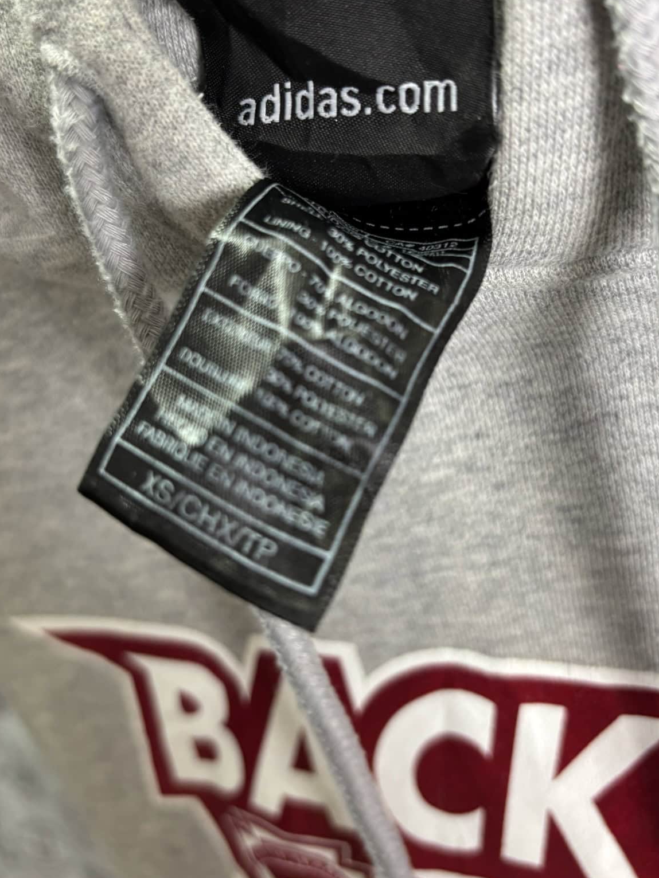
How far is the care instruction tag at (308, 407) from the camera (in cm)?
12.5
